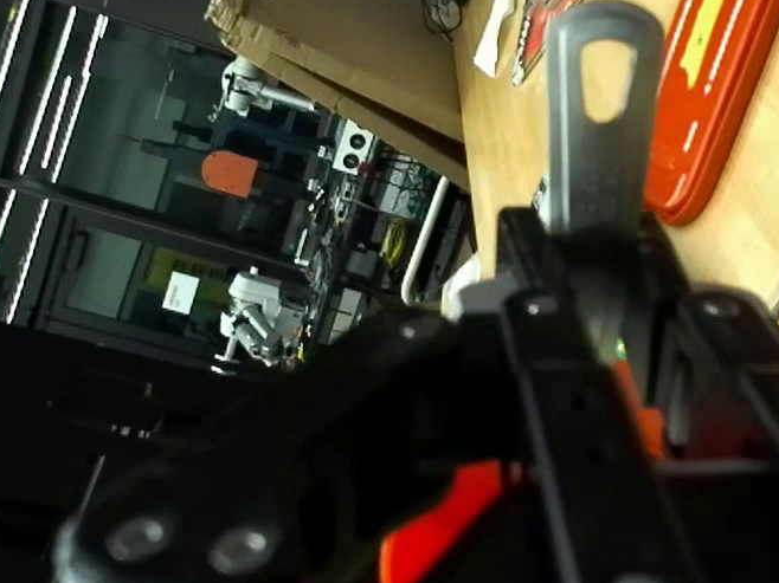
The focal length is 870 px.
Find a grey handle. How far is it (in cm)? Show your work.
Position in the image: (599, 149)
Edges: (604, 1), (604, 226)
Span in the image = 226 - 1 = 225 px
Physical span: about 3.9 cm
Distance = focal length * physical span / span in the image = 870 * 3.9 / 225 = 15.1 cm
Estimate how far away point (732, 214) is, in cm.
46.0
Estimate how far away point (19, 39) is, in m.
4.68
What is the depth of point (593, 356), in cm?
11.2
